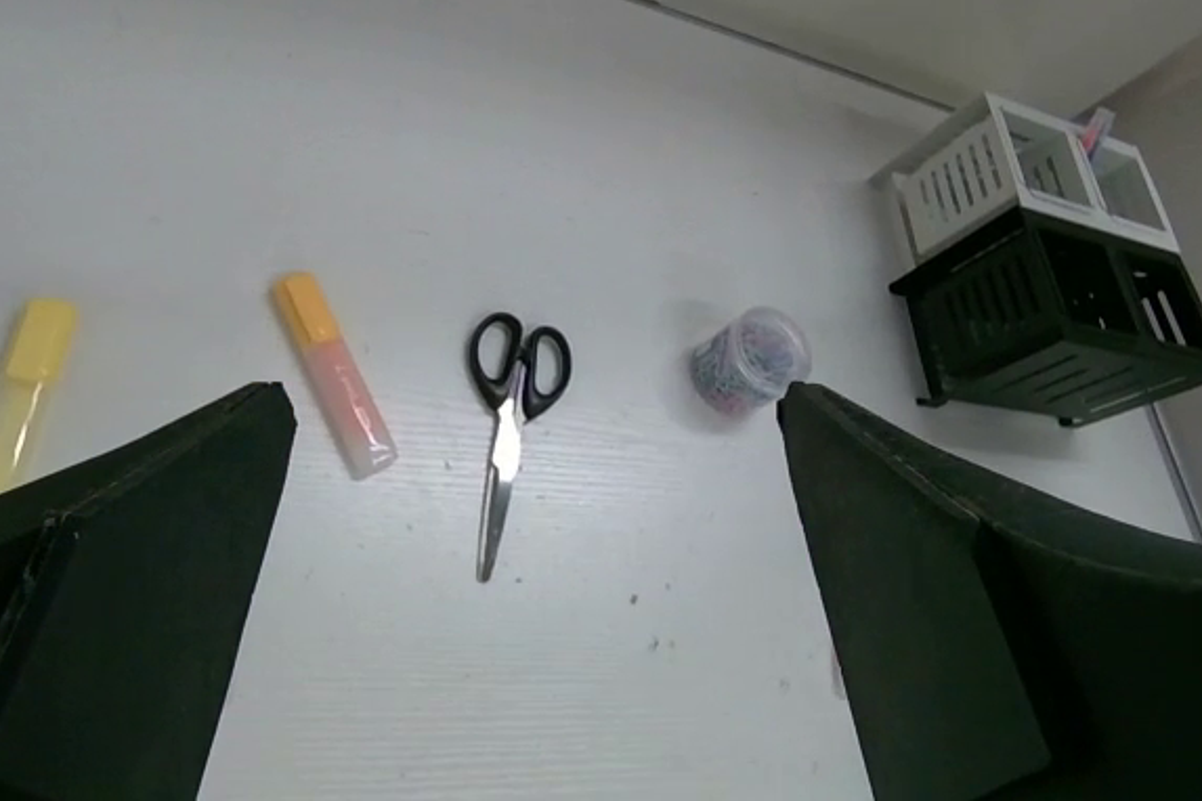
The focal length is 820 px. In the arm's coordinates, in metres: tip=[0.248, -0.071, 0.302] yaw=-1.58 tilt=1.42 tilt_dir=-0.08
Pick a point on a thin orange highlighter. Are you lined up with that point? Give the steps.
Thin orange highlighter: at (359, 428)
Spot straight below the gripper: (301, 626)
Offset right in the picture ≈ 0.014 m
Offset up in the picture ≈ 0.098 m
Picture right, in the arm's axes = (cos(yaw), sin(yaw)) = (cos(-1.58), sin(-1.58)) = (-0.009, -1.000)
Picture up, in the arm's axes = (-sin(yaw), cos(yaw)) = (1.000, -0.009)
Move = offset right * picture right + offset up * picture up = 0.014 * (-0.009, -1.000) + 0.098 * (1.000, -0.009) = (0.098, -0.015) m
Target = tip + move = (0.248, -0.071) + (0.098, -0.015) = (0.346, -0.086) m
Length of the move = sqrt(0.098^2 + (-0.015)^2) = 0.099 m
Lined up (within 0.02 m)? 0.099 >= 0.02, so no
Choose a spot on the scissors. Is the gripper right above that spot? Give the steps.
Scissors: at (508, 391)
Spot straight below the gripper: (301, 626)
Offset right in the picture ≈ 0.098 m
Offset up in the picture ≈ 0.137 m
Picture right, in the arm's axes = (cos(yaw), sin(yaw)) = (cos(-1.58), sin(-1.58)) = (-0.009, -1.000)
Picture up, in the arm's axes = (-sin(yaw), cos(yaw)) = (1.000, -0.009)
Move = offset right * picture right + offset up * picture up = 0.098 * (-0.009, -1.000) + 0.137 * (1.000, -0.009) = (0.136, -0.099) m
Target = tip + move = (0.248, -0.071) + (0.136, -0.099) = (0.384, -0.170) m
Length of the move = sqrt(0.136^2 + (-0.099)^2) = 0.168 m
Lined up (within 0.02 m)? 0.168 >= 0.02, so no
